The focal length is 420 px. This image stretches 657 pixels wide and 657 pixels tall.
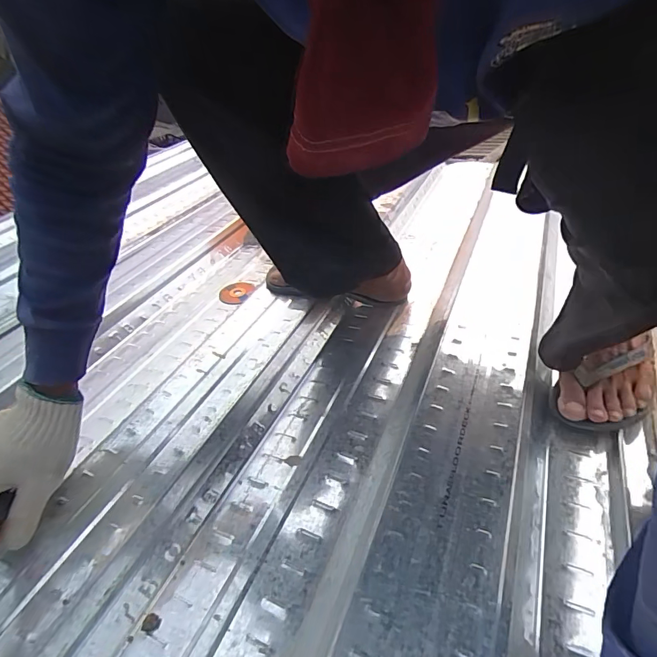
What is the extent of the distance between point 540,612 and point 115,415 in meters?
0.548

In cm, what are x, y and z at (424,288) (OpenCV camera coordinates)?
(19.4, -8.2, 84.5)

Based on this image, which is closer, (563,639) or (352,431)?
(563,639)

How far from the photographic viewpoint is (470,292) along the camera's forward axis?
695 millimetres

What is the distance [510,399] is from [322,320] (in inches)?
12.58

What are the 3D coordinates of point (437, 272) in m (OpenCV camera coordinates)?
(0.227, -0.116, 0.865)

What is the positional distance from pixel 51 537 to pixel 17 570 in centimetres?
3.4

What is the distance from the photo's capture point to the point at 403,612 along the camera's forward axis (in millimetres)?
346

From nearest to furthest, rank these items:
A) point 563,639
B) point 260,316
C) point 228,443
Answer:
point 563,639
point 228,443
point 260,316

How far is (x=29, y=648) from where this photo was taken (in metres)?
0.343

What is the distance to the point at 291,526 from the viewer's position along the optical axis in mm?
446

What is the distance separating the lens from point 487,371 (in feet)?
1.806

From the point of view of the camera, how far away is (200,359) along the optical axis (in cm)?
60.6

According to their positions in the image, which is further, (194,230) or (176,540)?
(194,230)

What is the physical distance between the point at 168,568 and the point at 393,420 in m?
0.303

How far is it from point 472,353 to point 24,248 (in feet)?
1.734

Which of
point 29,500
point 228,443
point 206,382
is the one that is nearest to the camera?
point 29,500

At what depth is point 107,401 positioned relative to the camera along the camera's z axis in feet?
1.995

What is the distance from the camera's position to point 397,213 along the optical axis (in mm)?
1023

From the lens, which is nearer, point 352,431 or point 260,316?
point 352,431

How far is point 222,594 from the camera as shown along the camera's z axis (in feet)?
1.311

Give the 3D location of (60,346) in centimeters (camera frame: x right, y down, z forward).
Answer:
(-26.1, 1.7, 40.7)

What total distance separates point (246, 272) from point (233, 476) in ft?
1.568
